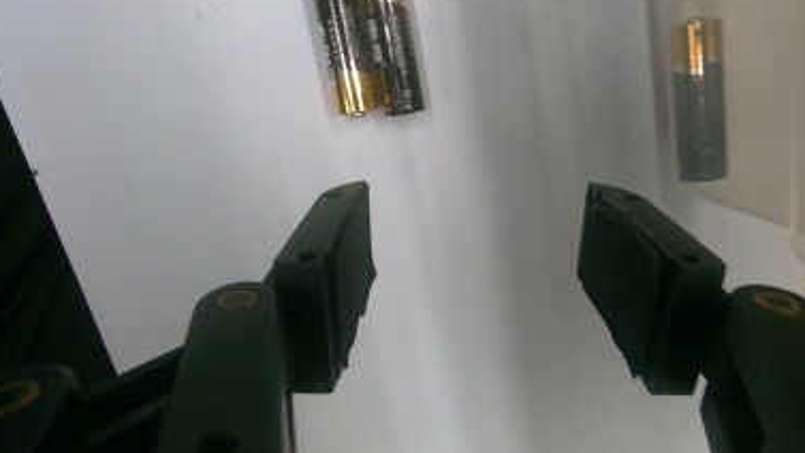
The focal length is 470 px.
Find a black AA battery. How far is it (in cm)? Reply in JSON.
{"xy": [699, 101], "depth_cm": 14.1}
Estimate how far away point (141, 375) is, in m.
0.064
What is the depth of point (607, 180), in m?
0.181
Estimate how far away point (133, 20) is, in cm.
15.3
